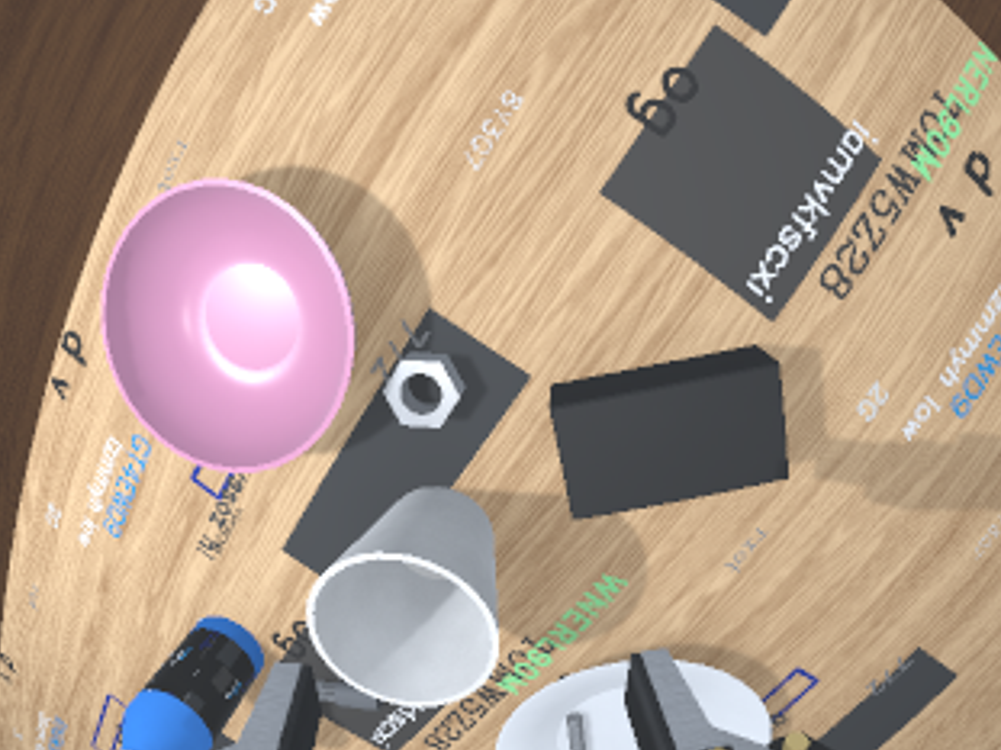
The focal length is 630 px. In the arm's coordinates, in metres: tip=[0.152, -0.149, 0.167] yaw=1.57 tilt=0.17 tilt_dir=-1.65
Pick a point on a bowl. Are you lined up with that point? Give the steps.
Bowl: pixel (226, 326)
Spot straight below the gripper: (529, 407)
Offset right in the image ~ -0.157 m
Offset up in the image ~ 0.042 m
Image right, in the arm's axes = (cos(yaw), sin(yaw)) = (cos(1.57), sin(1.57)) = (0.001, 1.000)
Image up, in the arm's axes = (-sin(yaw), cos(yaw)) = (-1.000, 0.001)
Move = offset right * image right + offset up * image up = -0.157 * (0.001, 1.000) + 0.042 * (-1.000, 0.001) = (-0.042, -0.157) m
Goal = tip + move = (0.152, -0.149) + (-0.042, -0.157) = (0.110, -0.306) m
Length of the move = sqrt((-0.042)**2 + (-0.157)**2) = 0.163 m
Lined up (within 0.02 m)? 0.163 >= 0.02, so no
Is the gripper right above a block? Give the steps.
Block: pixel (671, 432)
Spot straight below the gripper: (529, 407)
Offset right in the image ~ 0.063 m
Offset up in the image ~ 0.001 m
Image right, in the arm's axes = (cos(yaw), sin(yaw)) = (cos(1.57), sin(1.57)) = (0.001, 1.000)
Image up, in the arm's axes = (-sin(yaw), cos(yaw)) = (-1.000, 0.001)
Move = offset right * image right + offset up * image up = 0.063 * (0.001, 1.000) + 0.001 * (-1.000, 0.001) = (-0.001, 0.063) m
Goal = tip + move = (0.152, -0.149) + (-0.001, 0.063) = (0.151, -0.086) m
Length of the move = sqrt((-0.001)**2 + 0.063**2) = 0.063 m
Lined up (within 0.02 m)? 0.063 >= 0.02, so no
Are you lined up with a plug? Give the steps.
Plug: pixel (346, 696)
Spot straight below the gripper: (529, 407)
Offset right in the image ~ -0.113 m
Offset up in the image ~ -0.192 m
Image right, in the arm's axes = (cos(yaw), sin(yaw)) = (cos(1.57), sin(1.57)) = (0.001, 1.000)
Image up, in the arm's axes = (-sin(yaw), cos(yaw)) = (-1.000, 0.001)
Move = offset right * image right + offset up * image up = -0.113 * (0.001, 1.000) + (-0.192) * (-1.000, 0.001) = (0.192, -0.113) m
Goal = tip + move = (0.152, -0.149) + (0.192, -0.113) = (0.344, -0.262) m
Length of the move = sqrt(0.192**2 + (-0.113)**2) = 0.223 m
Lined up (within 0.02 m)? 0.223 >= 0.02, so no
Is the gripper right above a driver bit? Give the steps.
Driver bit: pixel (577, 748)
Spot straight below the gripper: (529, 407)
Offset right in the image ~ 0.033 m
Offset up in the image ~ -0.223 m
Image right, in the arm's axes = (cos(yaw), sin(yaw)) = (cos(1.57), sin(1.57)) = (0.001, 1.000)
Image up, in the arm's axes = (-sin(yaw), cos(yaw)) = (-1.000, 0.001)
Move = offset right * image right + offset up * image up = 0.033 * (0.001, 1.000) + (-0.223) * (-1.000, 0.001) = (0.223, 0.033) m
Goal = tip + move = (0.152, -0.149) + (0.223, 0.033) = (0.375, -0.116) m
Length of the move = sqrt(0.223**2 + 0.033**2) = 0.225 m
Lined up (within 0.02 m)? 0.225 >= 0.02, so no
